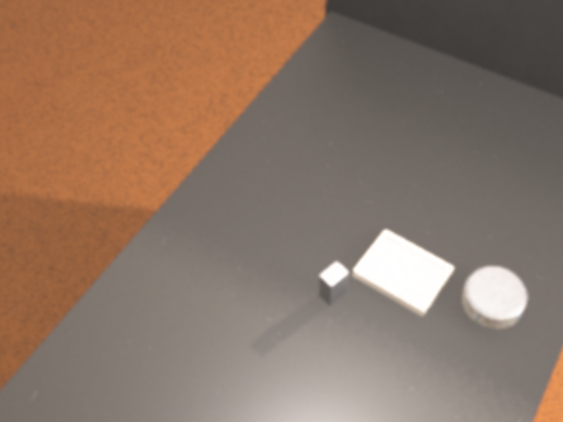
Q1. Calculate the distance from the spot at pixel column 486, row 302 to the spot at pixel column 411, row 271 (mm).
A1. 119 mm.

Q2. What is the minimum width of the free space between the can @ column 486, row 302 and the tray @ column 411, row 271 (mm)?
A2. 28 mm.

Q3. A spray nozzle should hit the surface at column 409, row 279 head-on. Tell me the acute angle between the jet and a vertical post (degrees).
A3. 1°.

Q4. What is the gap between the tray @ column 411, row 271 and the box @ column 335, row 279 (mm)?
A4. 27 mm.

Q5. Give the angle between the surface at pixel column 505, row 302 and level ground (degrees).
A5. 1°.

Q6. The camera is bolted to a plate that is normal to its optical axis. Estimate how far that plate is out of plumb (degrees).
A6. 53°.

